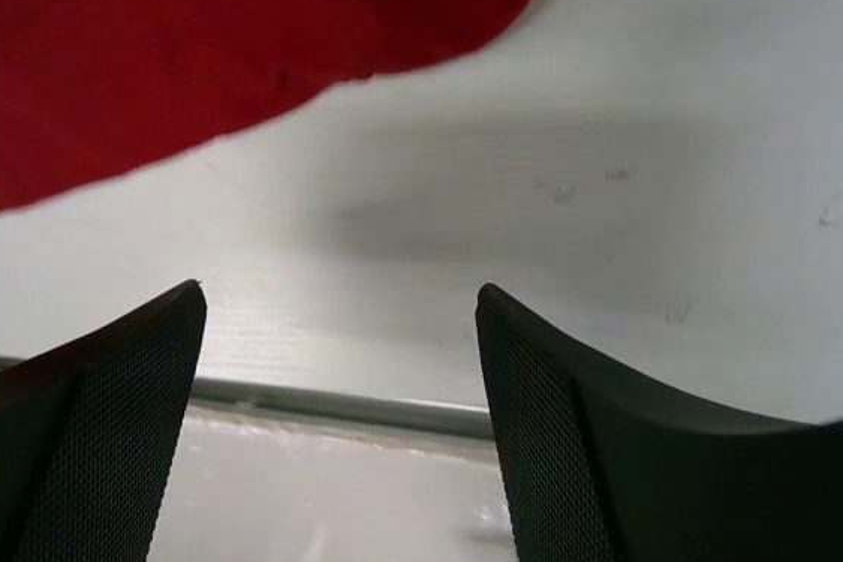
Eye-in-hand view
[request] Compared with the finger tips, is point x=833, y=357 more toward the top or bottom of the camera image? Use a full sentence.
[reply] Point x=833, y=357 is nearer the bottom of the camera image than the finger tips.
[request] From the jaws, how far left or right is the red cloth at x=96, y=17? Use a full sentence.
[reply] Seen from the wrist camera, the red cloth is offset from the fingertips by 0.069m left.
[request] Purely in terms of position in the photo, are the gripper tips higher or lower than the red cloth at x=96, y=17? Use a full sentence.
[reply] The gripper tips are lower in the photo.
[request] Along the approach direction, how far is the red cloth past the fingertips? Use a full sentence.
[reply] The gripper's remaining advance to be level with the red cloth is 0.066m.
